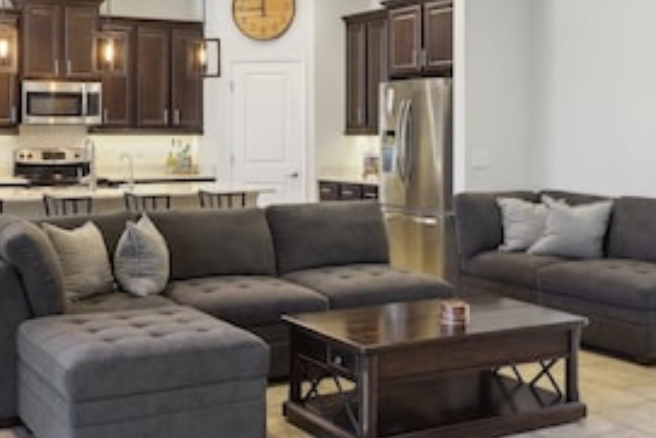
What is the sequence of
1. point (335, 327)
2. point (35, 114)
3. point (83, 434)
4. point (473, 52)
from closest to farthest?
point (83, 434) → point (335, 327) → point (473, 52) → point (35, 114)

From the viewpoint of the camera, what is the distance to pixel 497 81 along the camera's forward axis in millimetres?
7196

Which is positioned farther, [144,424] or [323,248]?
[323,248]

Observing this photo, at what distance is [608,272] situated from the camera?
584 cm

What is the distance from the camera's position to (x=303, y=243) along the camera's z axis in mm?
5800

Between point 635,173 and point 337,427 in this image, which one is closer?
point 337,427

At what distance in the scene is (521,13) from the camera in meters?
7.27

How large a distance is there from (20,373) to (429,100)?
4.16m

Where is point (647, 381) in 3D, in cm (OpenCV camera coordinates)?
(166, 83, 531)

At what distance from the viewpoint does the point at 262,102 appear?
9226mm

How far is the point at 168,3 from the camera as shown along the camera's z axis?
959 centimetres

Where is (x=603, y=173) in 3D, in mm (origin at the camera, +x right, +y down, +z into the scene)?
(1915, -333, 6894)

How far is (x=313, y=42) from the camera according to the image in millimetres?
8964

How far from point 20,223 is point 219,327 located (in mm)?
1171

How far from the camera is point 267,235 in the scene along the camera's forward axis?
5.67 m

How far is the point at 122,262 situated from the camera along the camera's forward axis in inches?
198

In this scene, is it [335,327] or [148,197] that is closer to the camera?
[335,327]

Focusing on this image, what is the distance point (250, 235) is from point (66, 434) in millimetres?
2128

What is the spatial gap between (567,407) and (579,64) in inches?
128

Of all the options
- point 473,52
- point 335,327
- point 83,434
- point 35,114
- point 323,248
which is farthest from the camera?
point 35,114

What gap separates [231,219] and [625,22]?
3096 mm

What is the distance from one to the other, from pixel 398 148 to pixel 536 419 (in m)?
3.69

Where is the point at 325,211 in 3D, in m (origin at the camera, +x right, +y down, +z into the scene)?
(-0.02, -0.05, 5.97)
